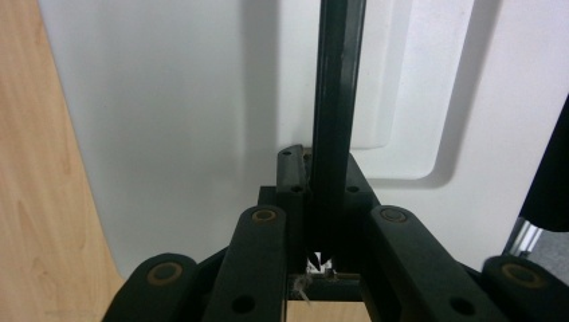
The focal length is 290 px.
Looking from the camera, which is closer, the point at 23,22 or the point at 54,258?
the point at 23,22

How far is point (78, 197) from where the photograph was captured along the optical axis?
297mm

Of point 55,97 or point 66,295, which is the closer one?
point 55,97

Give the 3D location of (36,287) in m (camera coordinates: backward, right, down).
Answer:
(-0.340, -0.291, 0.149)

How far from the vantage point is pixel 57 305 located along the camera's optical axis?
0.352 meters

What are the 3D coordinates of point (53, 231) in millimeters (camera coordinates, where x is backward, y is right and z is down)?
(-311, -250, 76)

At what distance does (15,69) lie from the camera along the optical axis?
24.6 cm

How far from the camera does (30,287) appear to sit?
0.340m

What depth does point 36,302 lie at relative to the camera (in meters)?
0.349

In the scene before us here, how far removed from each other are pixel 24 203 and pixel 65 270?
0.091 meters

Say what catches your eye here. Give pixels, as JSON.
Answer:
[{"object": "bar", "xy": [334, 109]}]

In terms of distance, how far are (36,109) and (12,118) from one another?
0.025 meters

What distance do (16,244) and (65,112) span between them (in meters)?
0.174

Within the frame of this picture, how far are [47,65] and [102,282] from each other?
245 mm

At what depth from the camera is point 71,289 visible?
1.127 ft

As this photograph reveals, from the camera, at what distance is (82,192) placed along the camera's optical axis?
0.294 meters

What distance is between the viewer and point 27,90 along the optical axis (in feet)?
0.829

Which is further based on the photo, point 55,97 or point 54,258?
point 54,258
